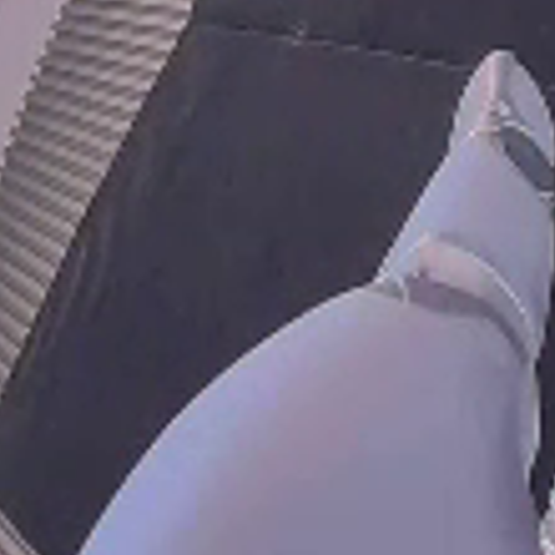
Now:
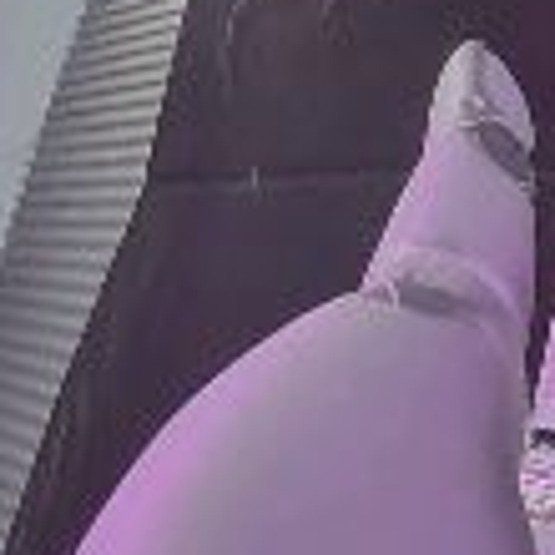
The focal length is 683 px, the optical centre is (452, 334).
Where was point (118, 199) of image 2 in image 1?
[162, 26]
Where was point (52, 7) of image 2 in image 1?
out of view
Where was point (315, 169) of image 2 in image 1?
[363, 38]
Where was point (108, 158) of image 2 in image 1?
out of view
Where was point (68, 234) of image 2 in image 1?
[109, 53]
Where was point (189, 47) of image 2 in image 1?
out of view
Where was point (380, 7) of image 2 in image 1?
out of view
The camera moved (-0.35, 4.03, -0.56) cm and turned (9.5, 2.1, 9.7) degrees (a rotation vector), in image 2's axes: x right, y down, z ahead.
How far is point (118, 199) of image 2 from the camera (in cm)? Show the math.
In image 1: (162, 26)
Lens distortion: too large to triangulate
Estimated depth: about 112.8 cm
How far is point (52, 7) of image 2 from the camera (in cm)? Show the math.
In image 1: out of view, so can't triangulate
Estimated depth: about 140.5 cm
